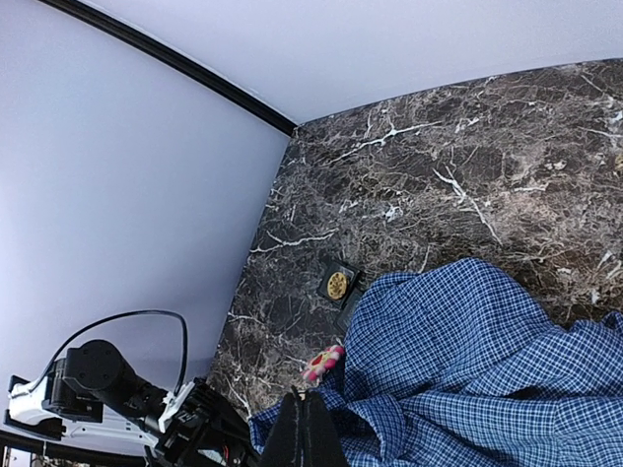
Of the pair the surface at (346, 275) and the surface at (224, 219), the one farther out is the surface at (224, 219).
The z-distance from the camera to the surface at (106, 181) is 63 cm.
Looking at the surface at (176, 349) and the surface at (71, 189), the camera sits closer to the surface at (71, 189).
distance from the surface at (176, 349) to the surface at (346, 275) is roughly 48 cm
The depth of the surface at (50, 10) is 49 cm.
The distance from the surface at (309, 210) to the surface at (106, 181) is 44 cm.
